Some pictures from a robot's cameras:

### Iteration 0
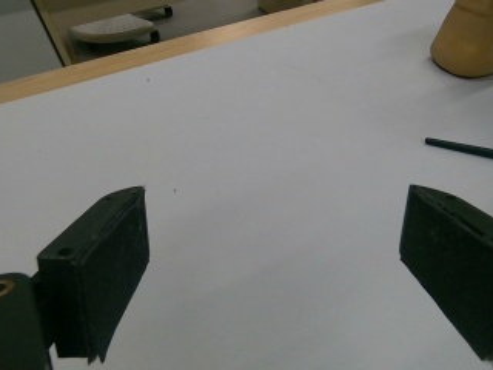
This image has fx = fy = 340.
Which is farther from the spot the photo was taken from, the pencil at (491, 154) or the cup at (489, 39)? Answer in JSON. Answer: {"value": "cup"}
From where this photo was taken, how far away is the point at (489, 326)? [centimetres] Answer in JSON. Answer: {"value_cm": 7.0}
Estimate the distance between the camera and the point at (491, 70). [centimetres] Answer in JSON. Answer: {"value_cm": 33.2}
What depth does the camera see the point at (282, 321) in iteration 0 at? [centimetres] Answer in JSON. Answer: {"value_cm": 18.6}

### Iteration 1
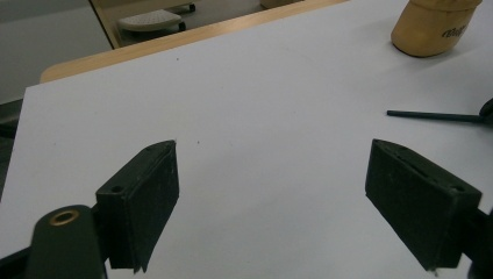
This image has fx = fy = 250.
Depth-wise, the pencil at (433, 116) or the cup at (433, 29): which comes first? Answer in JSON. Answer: {"value": "pencil"}
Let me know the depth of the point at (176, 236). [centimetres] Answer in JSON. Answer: {"value_cm": 19.3}
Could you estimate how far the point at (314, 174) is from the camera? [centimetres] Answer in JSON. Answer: {"value_cm": 22.2}

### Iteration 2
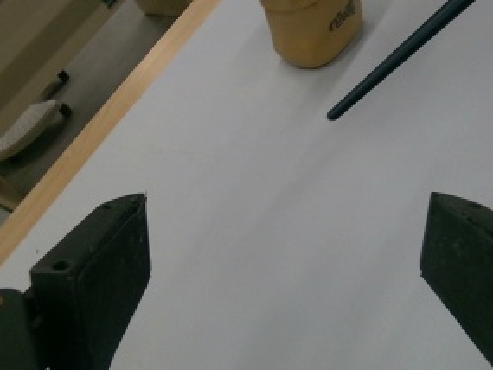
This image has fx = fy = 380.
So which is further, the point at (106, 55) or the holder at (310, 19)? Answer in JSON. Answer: {"value": "point at (106, 55)"}
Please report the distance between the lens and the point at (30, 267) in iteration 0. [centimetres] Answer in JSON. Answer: {"value_cm": 21.7}
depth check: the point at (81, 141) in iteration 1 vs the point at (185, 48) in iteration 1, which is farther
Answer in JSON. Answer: {"value": "point at (185, 48) in iteration 1"}
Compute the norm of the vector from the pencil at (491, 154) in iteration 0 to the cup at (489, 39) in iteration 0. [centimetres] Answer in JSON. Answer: {"value_cm": 12.6}
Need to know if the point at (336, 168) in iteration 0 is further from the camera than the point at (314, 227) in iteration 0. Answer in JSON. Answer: {"value": true}
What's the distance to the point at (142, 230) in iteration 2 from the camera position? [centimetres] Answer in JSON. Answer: {"value_cm": 9.5}
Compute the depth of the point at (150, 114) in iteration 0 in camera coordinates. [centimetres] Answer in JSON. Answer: {"value_cm": 32.5}
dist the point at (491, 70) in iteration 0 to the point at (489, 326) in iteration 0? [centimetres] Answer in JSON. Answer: {"value_cm": 35.5}
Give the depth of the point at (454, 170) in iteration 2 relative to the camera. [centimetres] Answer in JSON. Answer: {"value_cm": 23.7}
